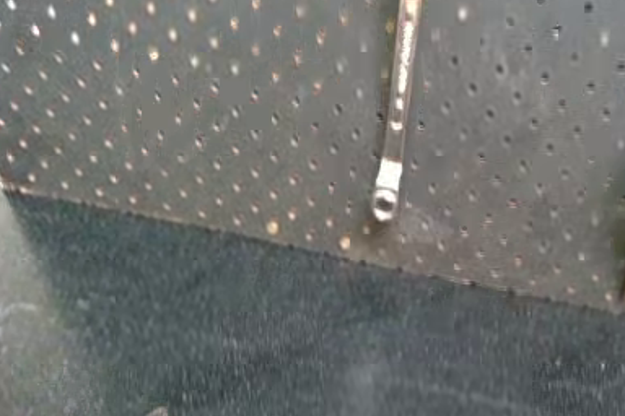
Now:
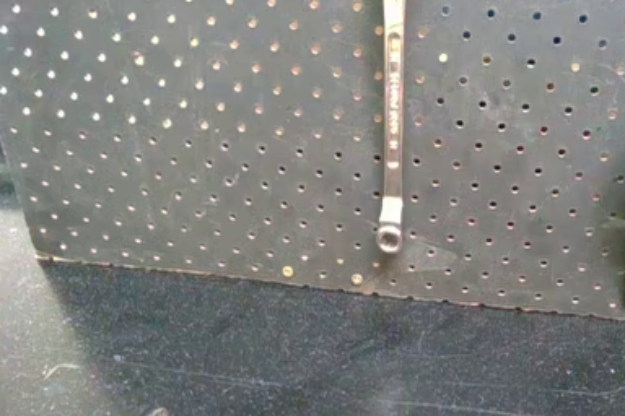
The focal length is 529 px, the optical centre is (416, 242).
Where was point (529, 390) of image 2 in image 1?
[516, 378]
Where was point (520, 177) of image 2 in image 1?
[530, 153]
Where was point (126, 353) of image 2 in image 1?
[90, 298]
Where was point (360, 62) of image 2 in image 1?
[371, 9]
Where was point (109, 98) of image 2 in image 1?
[91, 19]
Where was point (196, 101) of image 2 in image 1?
[187, 33]
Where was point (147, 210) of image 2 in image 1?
[126, 147]
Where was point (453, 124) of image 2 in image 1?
[465, 88]
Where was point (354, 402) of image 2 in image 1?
[331, 374]
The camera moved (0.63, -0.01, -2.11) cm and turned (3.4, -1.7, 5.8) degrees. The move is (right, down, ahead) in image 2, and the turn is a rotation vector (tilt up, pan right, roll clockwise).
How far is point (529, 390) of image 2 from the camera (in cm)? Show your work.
Match in image 1: (516, 378)
Lens distortion: small
With the camera's turn undone = (516, 378) rotated by (-3.4, 1.7, -5.8) degrees = (549, 401)
Shift in x = 549 - 529 = 20 px
Pixels from centre = 549 - 416 = 133 px
Depth = (focal length * move right - pixels from centre * move ahead) / shift = (529 * 0.63 - 133 * (-2.11)) / 20 = (333.27 - (-280.63)) / 20 = 613.9 / 20 = 30.7 cm
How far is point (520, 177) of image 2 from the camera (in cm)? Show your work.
Match in image 1: (530, 153)
Lens distortion: small
With the camera's turn undone = (530, 153) rotated by (-3.4, 1.7, -5.8) degrees = (537, 173)
Shift in x = 537 - 520 = 17 px
Pixels from centre = 537 - 416 = 121 px
Depth = (focal length * move right - pixels from centre * move ahead) / shift = (529 * 0.63 - 121 * (-2.11)) / 17 = (333.27 - (-255.31)) / 17 = 588.58 / 17 = 34.6 cm
